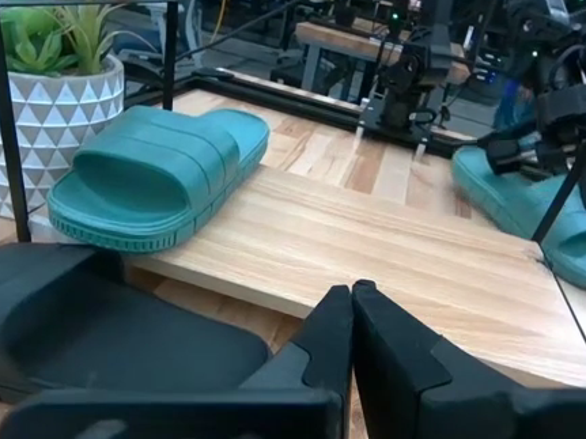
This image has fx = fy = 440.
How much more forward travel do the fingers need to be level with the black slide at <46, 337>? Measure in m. Approximately 0.105 m.
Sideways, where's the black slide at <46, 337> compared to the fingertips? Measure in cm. Around 15.2 cm left.
